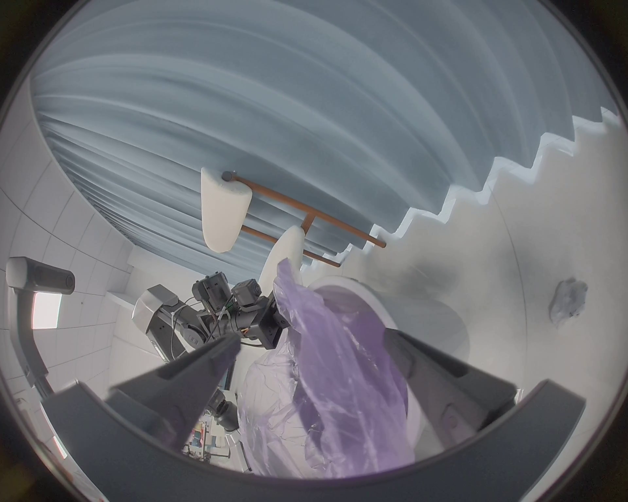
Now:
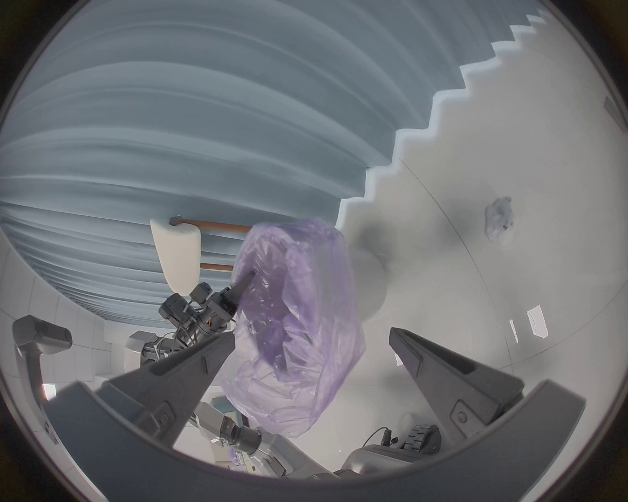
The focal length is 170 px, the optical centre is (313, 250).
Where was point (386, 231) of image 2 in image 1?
[450, 261]
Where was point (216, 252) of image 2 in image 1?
[262, 218]
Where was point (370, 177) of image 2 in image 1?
[451, 196]
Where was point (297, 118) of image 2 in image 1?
[400, 103]
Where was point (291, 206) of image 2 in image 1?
[357, 197]
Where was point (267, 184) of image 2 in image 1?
[339, 166]
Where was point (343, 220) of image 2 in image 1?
[405, 230]
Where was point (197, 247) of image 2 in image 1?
[244, 209]
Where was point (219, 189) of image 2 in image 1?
[286, 155]
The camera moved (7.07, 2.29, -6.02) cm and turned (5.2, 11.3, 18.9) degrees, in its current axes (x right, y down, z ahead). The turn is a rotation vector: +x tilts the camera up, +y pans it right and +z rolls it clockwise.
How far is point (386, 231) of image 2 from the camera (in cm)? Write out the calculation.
In image 1: (450, 261)
Lens distortion: too large to triangulate
Depth ≈ 59.6 cm
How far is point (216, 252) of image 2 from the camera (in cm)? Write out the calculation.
In image 1: (262, 218)
Lens distortion: too large to triangulate
Depth ≈ 80.4 cm
